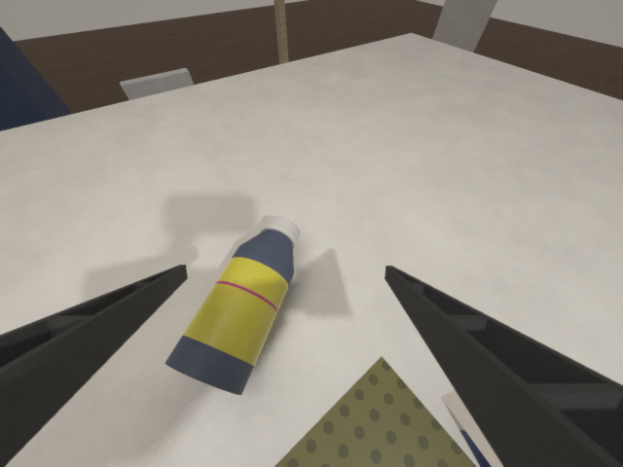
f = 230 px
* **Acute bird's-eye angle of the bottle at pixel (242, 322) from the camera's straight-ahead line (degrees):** 19°
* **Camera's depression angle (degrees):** 54°
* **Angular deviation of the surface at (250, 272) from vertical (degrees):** 82°
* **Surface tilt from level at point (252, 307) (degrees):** 36°
